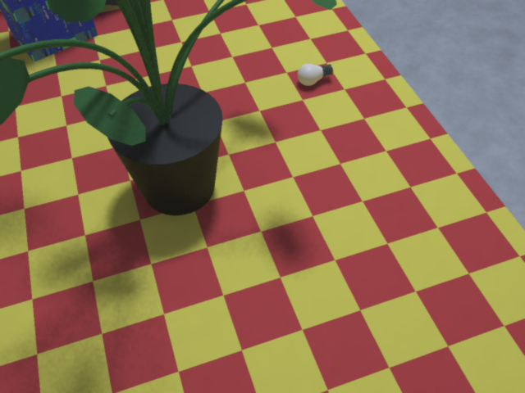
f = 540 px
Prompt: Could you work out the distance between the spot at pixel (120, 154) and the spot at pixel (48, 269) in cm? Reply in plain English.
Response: Straight line: 11.7cm.

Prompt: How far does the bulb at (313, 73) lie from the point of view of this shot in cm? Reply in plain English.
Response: It's 55.0cm away.

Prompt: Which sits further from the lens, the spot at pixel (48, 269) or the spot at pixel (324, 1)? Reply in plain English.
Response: The spot at pixel (48, 269) is deeper.

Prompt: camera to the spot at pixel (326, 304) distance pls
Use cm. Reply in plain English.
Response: 40.9cm or so.

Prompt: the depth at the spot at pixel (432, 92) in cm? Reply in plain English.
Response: I'd estimate 146.4cm.

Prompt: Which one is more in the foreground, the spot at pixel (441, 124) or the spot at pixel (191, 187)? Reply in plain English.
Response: The closer one is the spot at pixel (191, 187).

